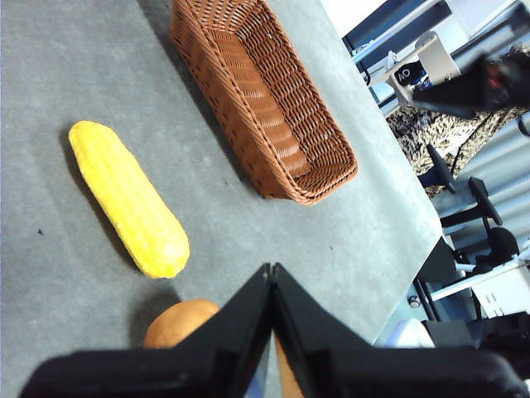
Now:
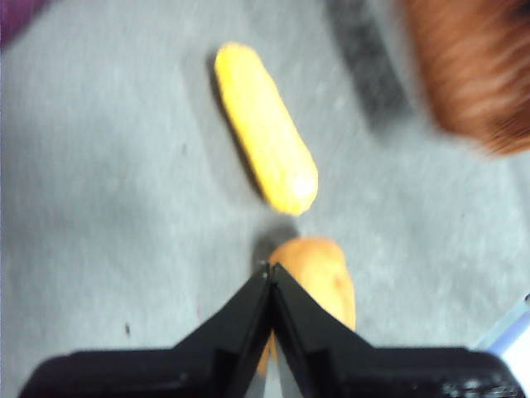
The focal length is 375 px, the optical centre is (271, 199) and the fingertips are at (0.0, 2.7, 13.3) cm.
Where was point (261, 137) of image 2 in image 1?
[124, 209]
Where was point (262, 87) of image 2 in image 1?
[121, 159]
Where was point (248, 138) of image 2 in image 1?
[112, 210]
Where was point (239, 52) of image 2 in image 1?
[93, 127]
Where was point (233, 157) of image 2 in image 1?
[97, 233]
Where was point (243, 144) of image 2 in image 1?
[108, 217]
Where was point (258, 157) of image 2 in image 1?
[125, 229]
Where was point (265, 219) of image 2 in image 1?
[140, 290]
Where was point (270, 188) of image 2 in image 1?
[141, 257]
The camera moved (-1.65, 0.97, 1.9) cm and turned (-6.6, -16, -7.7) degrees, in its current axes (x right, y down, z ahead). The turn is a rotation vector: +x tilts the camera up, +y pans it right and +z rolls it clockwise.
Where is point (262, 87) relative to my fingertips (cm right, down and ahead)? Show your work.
Match in image 1: (121, 159)
Lens distortion: small, but there's too little parallax to triangulate reliably
Depth by eye ≈ 27.9 cm
Right of the camera = (x − centre x) × depth ÷ focal length = (262 − 271) × 27.9 ÷ 375 = -0.7 cm
Down from the camera = (y − centre y) × depth ÷ focal length = (87 − 199) × 27.9 ÷ 375 = -8.3 cm
Offset = (right, down, depth) − fingertips = (-0.7, -8.3, 27.9) − (0.0, 2.7, 13.3) = (-0.7, -11.0, 14.6) cm
Is that point where the fingertips would close? no
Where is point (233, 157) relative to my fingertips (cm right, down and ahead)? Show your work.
Match in image 1: (97, 233)
Lens distortion: small, but there's too little parallax to triangulate reliably
Depth by eye ≈ 28.9 cm
Right of the camera = (x − centre x) × depth ÷ focal length = (233 − 271) × 28.9 ÷ 375 = -2.9 cm
Down from the camera = (y − centre y) × depth ÷ focal length = (157 − 199) × 28.9 ÷ 375 = -3.2 cm
Offset = (right, down, depth) − fingertips = (-2.9, -3.2, 28.9) − (0.0, 2.7, 13.3) = (-2.9, -5.9, 15.6) cm
Is that point where the fingertips would close? no
